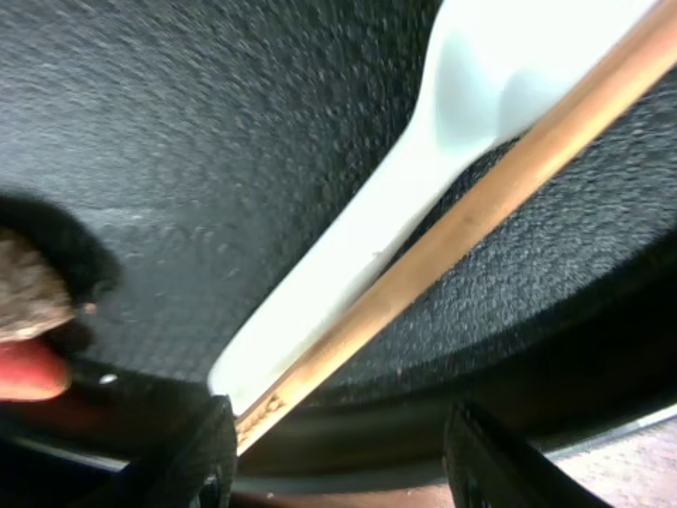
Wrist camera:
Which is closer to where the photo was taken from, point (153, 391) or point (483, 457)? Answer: point (483, 457)
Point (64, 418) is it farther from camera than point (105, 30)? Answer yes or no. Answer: yes
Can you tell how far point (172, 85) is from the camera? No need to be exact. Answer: about 0.09 m
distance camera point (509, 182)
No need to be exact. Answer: about 0.08 m
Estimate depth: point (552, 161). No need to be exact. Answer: about 0.08 m
